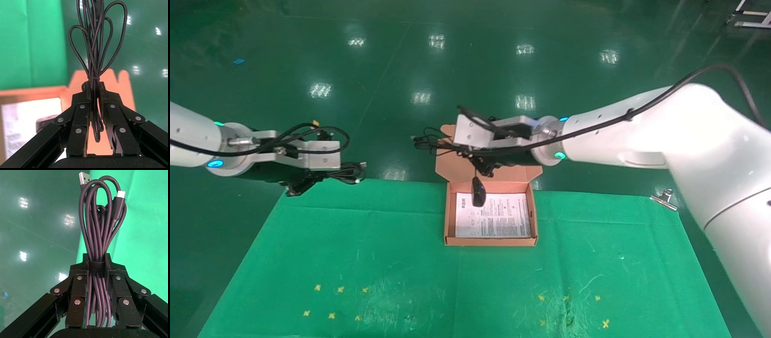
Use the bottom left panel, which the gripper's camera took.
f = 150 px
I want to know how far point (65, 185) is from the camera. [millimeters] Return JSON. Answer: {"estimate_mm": 437}
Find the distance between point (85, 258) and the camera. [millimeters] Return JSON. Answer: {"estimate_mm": 158}
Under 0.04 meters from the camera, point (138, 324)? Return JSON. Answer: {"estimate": false}
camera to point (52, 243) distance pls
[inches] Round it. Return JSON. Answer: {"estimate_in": 22}
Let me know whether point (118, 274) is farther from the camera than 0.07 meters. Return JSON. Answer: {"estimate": true}
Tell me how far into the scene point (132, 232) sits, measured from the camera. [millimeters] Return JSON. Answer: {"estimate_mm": 380}
